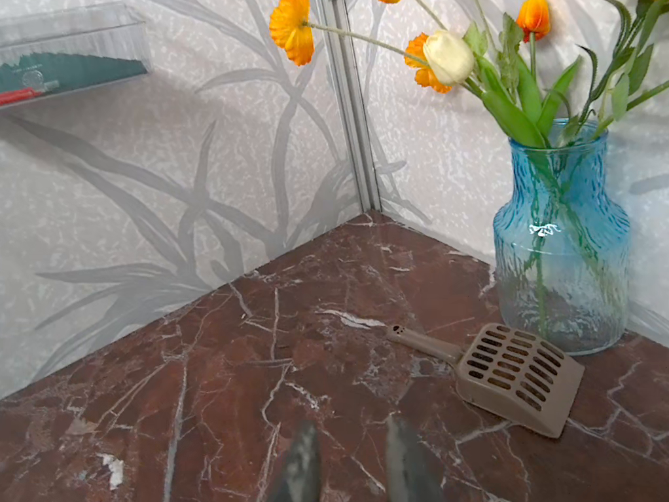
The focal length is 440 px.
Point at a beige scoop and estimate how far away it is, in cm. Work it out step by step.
Location: (519, 379)
Opposite edges: (466, 401), (500, 324)
Span in pixels = √((500 − 466)² + (401 − 324)²) = 84 px
True span ≈ 8.1 cm
Depth = focal length × true span / span in pixels = 440 × 8.1 / 84 = 42.4 cm
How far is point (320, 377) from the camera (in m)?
0.474
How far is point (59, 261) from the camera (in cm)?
59.9
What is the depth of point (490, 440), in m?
0.372
